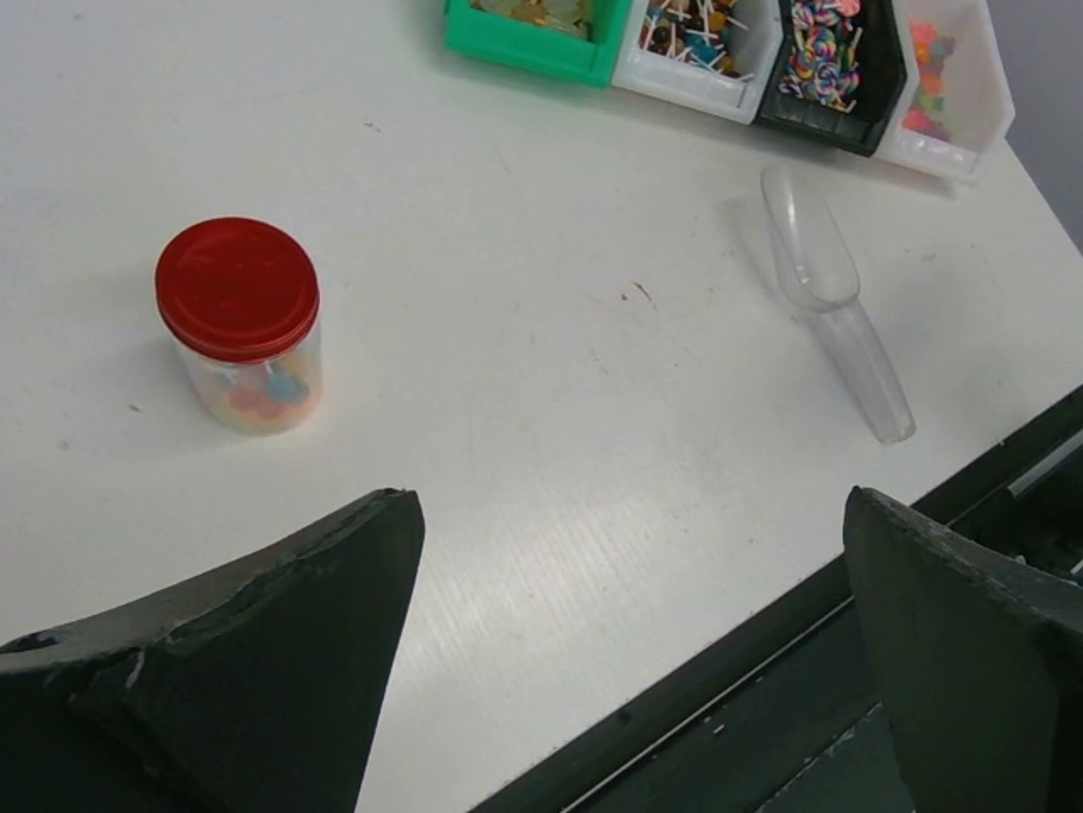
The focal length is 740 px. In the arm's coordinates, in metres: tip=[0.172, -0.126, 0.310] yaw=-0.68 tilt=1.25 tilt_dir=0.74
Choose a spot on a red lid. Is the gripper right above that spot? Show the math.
Red lid: at (234, 270)
Going straight down, the gripper lands at: (418, 612)
Error right in the picture: about -0.106 m
Error up in the picture: about 0.129 m
Picture right, in the arm's axes = (cos(yaw), sin(yaw)) = (cos(-0.68), sin(-0.68)) = (0.778, -0.629)
Picture up, in the arm's axes = (-sin(yaw), cos(yaw)) = (0.629, 0.778)
Move = error right * picture right + error up * picture up = -0.106 * (0.778, -0.629) + 0.129 * (0.629, 0.778) = (-0.001, 0.167) m
Target = tip + move = (0.172, -0.126) + (-0.001, 0.167) = (0.171, 0.041) m
Length of the move = sqrt((-0.001)^2 + 0.167^2) = 0.167 m
Lined up (within 0.02 m)? 0.167 >= 0.02, so no
